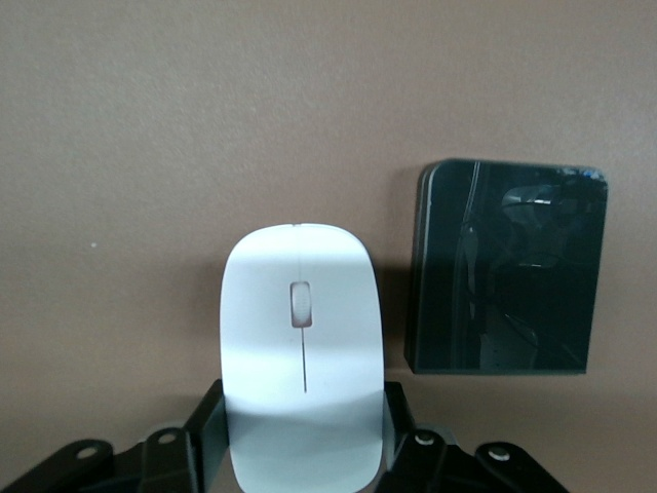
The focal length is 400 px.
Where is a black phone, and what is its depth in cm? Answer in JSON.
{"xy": [503, 267], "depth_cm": 15.0}
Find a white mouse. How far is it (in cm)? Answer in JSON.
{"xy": [303, 339], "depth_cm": 13.7}
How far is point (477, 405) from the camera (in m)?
0.173
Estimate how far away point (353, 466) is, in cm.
14.1
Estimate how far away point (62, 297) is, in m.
0.150
